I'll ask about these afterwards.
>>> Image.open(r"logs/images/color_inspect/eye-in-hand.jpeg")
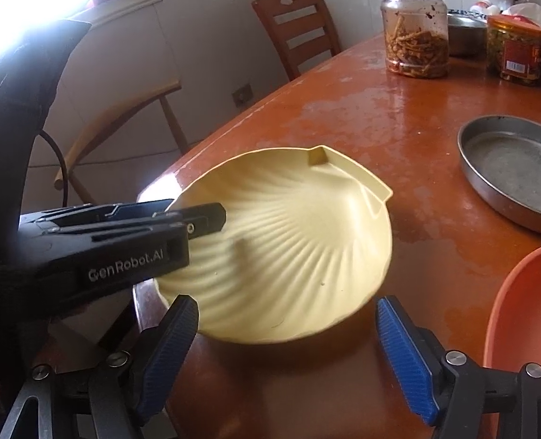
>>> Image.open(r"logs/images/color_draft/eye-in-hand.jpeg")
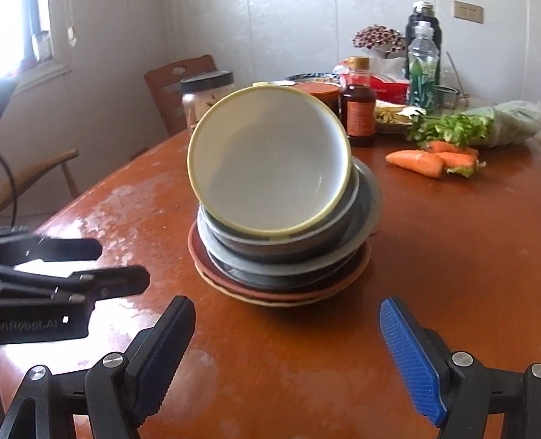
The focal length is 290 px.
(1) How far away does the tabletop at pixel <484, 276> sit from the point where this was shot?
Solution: 21.7 centimetres
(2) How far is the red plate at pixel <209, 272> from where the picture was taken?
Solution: 21.7 centimetres
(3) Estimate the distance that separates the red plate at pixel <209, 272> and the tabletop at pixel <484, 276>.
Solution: 24.7 centimetres
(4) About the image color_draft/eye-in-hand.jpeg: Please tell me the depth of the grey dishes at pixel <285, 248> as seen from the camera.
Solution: 18.4 centimetres
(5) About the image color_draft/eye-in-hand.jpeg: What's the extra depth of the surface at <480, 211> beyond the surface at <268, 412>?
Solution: 13.9 centimetres
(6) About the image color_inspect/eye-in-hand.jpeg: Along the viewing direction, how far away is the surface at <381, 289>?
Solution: 14.6 centimetres
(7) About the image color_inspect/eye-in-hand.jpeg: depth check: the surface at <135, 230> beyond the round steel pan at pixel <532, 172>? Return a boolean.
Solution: false
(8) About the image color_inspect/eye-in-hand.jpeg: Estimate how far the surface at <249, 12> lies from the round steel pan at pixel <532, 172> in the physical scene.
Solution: 131.5 centimetres
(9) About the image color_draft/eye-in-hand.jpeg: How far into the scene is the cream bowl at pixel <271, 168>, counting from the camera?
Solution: 21.3 centimetres
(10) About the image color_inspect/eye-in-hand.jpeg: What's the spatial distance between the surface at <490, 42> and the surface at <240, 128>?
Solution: 40.6 centimetres
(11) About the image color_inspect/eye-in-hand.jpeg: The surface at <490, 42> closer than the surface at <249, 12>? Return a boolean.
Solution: true
